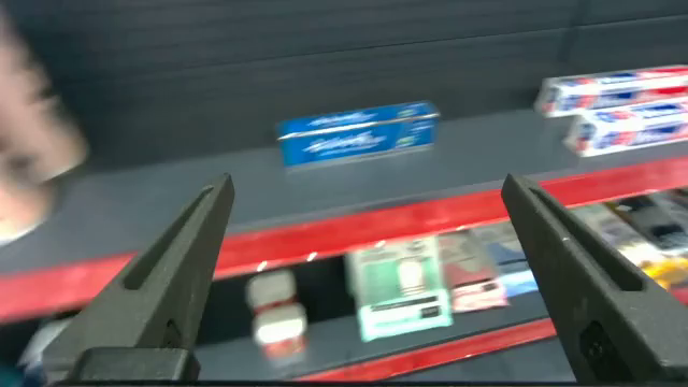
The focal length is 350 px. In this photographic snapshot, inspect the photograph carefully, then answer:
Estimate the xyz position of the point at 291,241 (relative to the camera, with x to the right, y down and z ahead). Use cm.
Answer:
(-5.2, 4.1, 35.2)

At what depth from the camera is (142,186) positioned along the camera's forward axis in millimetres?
411

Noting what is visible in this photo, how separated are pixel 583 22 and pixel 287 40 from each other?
51.7cm

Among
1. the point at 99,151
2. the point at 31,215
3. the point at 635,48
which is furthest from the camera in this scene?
the point at 635,48

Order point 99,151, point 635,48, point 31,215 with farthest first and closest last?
point 635,48
point 99,151
point 31,215

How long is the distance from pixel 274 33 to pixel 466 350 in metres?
0.657

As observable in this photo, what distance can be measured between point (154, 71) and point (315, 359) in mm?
552

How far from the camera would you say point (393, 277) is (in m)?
0.681

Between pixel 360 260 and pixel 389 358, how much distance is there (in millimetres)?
188

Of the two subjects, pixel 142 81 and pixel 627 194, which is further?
pixel 142 81

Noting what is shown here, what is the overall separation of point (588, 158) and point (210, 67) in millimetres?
520

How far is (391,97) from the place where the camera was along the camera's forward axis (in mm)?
542

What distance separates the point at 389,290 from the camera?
67.6cm

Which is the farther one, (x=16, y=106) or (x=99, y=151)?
(x=99, y=151)

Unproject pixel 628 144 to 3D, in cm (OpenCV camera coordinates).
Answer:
(32.8, -6.4, 41.3)

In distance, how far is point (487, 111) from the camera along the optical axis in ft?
1.655

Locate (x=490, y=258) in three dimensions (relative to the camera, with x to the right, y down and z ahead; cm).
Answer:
(31.1, 12.6, 76.3)

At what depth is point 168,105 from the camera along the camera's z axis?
542 millimetres

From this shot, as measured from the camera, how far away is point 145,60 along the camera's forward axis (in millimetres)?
505

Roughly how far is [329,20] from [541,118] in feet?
1.086

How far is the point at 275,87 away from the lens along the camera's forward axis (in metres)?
0.568

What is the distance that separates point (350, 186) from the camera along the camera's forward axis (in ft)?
1.294

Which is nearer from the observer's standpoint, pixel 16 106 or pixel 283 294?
pixel 16 106
